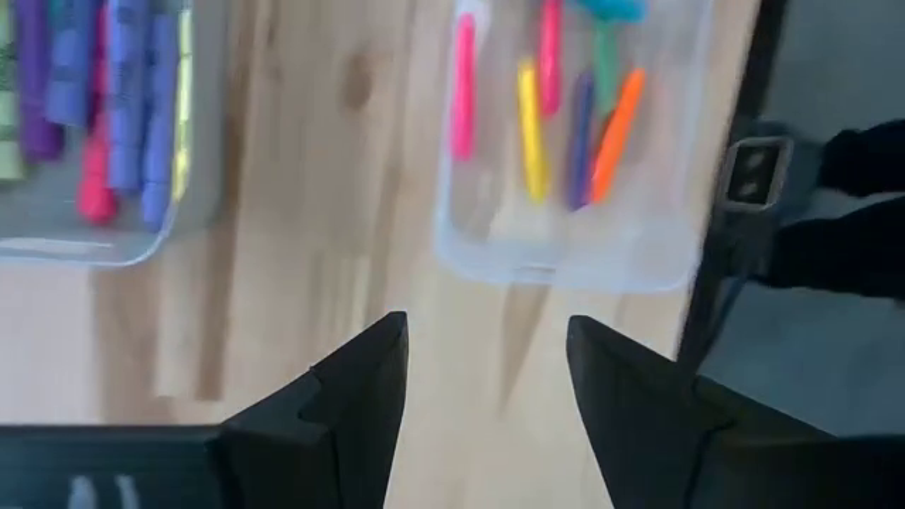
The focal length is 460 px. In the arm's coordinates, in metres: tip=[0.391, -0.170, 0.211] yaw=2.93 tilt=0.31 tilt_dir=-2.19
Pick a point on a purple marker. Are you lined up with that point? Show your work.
Purple marker: pixel (38, 133)
Spot straight below the gripper: (435, 269)
Gap right in the picture ≈ -0.224 m
Gap up in the picture ≈ 0.083 m
Picture right, in the arm's axes = (cos(yaw), sin(yaw)) = (cos(2.93), sin(2.93)) = (-0.978, 0.210)
Picture up, in the arm's axes = (-sin(yaw), cos(yaw)) = (-0.210, -0.978)
Move = gap right × picture right + gap up × picture up = -0.224 × (-0.978, 0.210) + 0.083 × (-0.210, -0.978) = (0.202, -0.128) m
Target = tip + move = (0.391, -0.170) + (0.202, -0.128) = (0.593, -0.298) m
Length of the move = √(0.202² + (-0.128)²) = 0.239 m
Lined up (within 0.02 m)? 0.239 ≥ 0.02, so no
